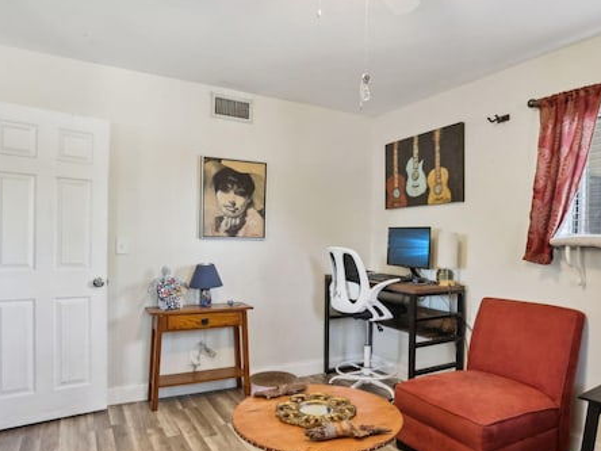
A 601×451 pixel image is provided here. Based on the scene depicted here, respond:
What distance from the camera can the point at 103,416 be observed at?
2.94 m

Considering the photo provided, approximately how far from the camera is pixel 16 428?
2.76 m

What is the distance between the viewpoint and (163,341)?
10.9ft

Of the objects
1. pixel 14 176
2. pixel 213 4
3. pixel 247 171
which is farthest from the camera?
pixel 247 171

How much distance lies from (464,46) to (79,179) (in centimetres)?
262

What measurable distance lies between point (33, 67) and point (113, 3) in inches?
40.5

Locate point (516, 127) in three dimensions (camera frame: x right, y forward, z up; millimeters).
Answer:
(1445, 2802, 650)

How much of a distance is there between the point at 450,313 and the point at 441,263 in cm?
38

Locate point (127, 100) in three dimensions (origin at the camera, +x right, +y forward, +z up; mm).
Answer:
(-1246, 3273, 903)

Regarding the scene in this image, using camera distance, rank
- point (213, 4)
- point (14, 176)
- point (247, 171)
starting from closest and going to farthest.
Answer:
point (213, 4) → point (14, 176) → point (247, 171)

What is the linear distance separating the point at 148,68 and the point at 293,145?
128cm

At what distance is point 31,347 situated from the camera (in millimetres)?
2824

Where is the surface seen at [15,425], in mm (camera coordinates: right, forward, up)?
(-1750, 2761, -1240)

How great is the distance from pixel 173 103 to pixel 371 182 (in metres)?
1.91

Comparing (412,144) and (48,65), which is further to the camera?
(412,144)

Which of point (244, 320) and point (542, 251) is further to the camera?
point (244, 320)

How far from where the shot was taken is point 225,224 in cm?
353

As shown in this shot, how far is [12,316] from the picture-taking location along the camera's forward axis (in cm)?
279

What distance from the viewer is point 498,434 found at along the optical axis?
1909 mm

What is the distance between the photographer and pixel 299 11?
2319mm

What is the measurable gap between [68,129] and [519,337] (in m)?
3.11

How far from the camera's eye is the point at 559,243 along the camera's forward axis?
2.35 metres

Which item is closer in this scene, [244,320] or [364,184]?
[244,320]
